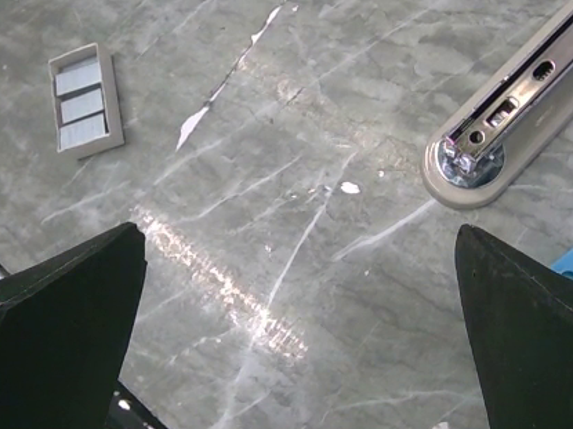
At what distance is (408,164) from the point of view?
0.779 feet

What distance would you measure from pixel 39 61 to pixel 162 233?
13.1 cm

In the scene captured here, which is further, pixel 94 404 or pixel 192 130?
pixel 192 130

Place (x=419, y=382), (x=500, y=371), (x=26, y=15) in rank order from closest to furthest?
(x=500, y=371), (x=419, y=382), (x=26, y=15)

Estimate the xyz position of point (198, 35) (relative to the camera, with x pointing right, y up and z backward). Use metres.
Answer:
(-0.046, 0.093, -0.279)

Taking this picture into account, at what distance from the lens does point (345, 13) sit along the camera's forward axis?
0.844ft

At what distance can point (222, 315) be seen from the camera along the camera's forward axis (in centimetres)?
25.1

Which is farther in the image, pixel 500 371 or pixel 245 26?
pixel 245 26

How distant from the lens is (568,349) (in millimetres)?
82

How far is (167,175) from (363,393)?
0.447 ft

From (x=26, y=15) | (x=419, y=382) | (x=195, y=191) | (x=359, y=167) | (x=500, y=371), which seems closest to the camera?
(x=500, y=371)

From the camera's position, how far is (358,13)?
0.838 feet

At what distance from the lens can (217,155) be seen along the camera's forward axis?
26.5cm

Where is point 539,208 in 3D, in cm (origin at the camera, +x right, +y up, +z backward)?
(10.4, 0.2, -21.9)

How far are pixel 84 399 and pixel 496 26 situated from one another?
0.218m

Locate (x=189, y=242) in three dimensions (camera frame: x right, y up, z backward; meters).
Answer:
(-0.045, -0.013, -0.262)

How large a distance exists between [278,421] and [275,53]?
169mm

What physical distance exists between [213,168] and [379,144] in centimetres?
8.1

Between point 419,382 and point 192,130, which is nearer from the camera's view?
point 419,382

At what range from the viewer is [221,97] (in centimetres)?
26.9

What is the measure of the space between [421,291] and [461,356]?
0.097 feet

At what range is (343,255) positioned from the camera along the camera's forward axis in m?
0.239

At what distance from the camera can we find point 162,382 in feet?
0.834
